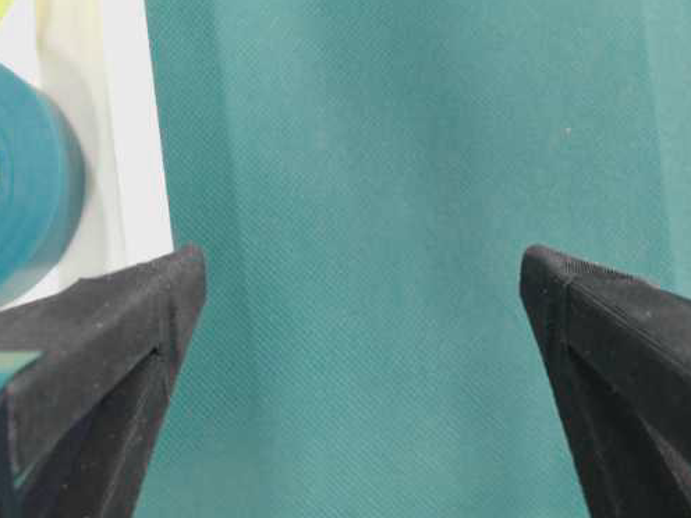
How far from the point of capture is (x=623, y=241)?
0.239 m

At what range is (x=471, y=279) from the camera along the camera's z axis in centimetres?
24.0

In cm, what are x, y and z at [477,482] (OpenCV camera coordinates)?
(3.4, 5.8, 23.4)

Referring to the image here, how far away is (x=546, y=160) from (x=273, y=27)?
8.5cm

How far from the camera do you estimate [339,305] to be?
0.240 m

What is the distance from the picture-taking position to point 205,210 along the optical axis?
24.4 centimetres

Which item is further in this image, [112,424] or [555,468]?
[555,468]

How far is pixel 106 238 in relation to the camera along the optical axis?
0.798 feet

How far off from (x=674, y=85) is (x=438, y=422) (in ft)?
0.369

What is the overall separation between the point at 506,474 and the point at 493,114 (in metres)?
0.097

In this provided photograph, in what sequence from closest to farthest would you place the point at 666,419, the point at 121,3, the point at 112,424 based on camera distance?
the point at 666,419 < the point at 112,424 < the point at 121,3

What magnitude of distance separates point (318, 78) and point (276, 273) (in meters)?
0.056

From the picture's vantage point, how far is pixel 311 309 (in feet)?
0.788

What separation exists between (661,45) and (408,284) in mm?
96

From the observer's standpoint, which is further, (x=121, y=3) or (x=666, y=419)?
(x=121, y=3)

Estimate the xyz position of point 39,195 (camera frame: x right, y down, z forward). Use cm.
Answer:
(-7.8, -1.6, 22.6)

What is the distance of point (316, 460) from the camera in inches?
9.29

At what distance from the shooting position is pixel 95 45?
247 millimetres

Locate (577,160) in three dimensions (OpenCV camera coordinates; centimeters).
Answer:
(6.3, -2.7, 24.2)

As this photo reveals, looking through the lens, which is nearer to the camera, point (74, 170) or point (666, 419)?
point (666, 419)

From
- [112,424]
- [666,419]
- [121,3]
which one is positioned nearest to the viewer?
[666,419]

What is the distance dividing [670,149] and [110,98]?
14.8cm

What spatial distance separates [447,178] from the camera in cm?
24.3
